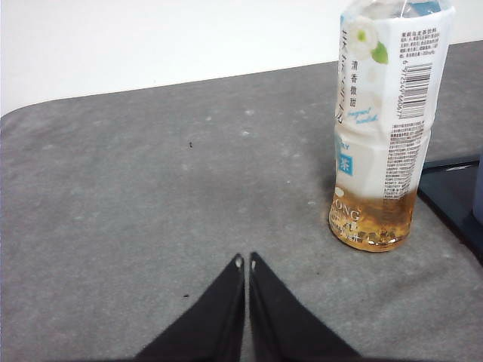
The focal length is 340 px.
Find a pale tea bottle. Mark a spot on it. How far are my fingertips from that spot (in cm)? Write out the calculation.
Where the fingertips would meet: pixel (249, 263), depth ≈ 12.3 cm
Pale tea bottle: pixel (385, 121), depth ≈ 20.2 cm
Ahead = object depth − fingertip depth = 20.2 − 12.3 = 7.9 cm
Right of the fingertips ≈ 8.0 cm
Down from the fingertips ≈ -6.5 cm
Distance = √(ahead² + right² + down²) = √(7.9² + 8.0² + (-6.5)²) = 13.0 cm
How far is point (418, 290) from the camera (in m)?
0.237
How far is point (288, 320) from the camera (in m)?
0.078
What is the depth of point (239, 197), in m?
0.350
